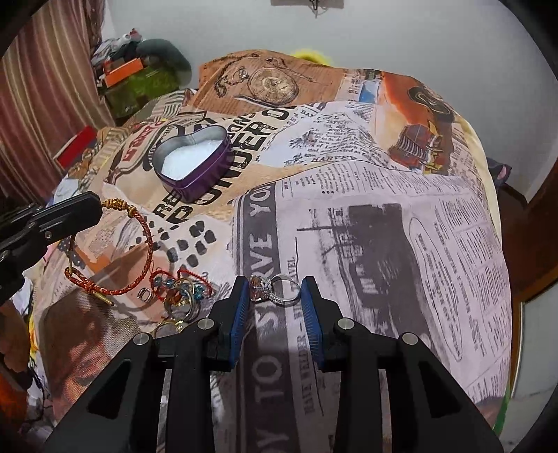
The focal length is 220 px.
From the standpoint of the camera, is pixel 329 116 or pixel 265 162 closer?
pixel 265 162

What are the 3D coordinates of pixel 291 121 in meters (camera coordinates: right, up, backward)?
(0.028, 0.163, -0.291)

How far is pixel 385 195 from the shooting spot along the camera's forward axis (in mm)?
173

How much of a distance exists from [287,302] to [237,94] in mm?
497

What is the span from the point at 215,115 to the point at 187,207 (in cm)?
33.9

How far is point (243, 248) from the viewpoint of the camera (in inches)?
5.69

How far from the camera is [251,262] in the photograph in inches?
5.51

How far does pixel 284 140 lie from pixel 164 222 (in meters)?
0.17

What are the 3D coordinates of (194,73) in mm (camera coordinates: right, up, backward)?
(-594, 1209, -1251)

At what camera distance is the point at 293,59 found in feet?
1.68

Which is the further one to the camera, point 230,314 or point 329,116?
point 329,116

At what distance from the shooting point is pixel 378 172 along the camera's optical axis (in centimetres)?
19.3

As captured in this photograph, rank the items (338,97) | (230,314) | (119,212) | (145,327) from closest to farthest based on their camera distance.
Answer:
1. (230,314)
2. (145,327)
3. (119,212)
4. (338,97)

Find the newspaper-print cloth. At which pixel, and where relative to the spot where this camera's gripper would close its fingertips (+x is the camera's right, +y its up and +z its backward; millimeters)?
[384, 227], offset (90, 39, -30)

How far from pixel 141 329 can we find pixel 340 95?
628mm

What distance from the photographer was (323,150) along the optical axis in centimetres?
23.6

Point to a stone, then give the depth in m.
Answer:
[279,290], 0.126 m

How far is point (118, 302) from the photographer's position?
11.7cm

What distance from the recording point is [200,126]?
314mm
